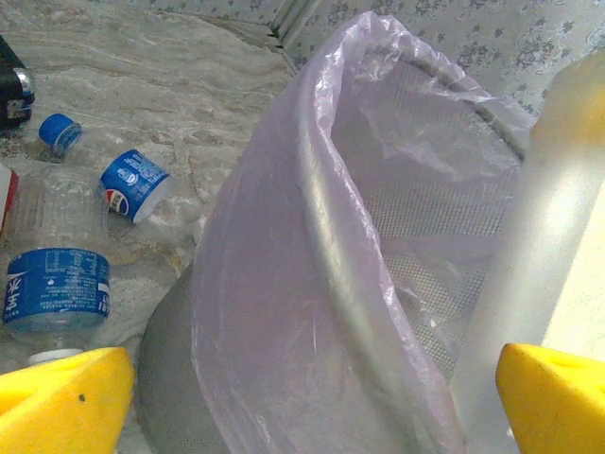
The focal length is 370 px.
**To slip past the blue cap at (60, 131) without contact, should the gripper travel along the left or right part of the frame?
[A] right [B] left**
A

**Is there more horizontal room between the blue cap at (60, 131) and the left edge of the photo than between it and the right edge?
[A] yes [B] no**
B

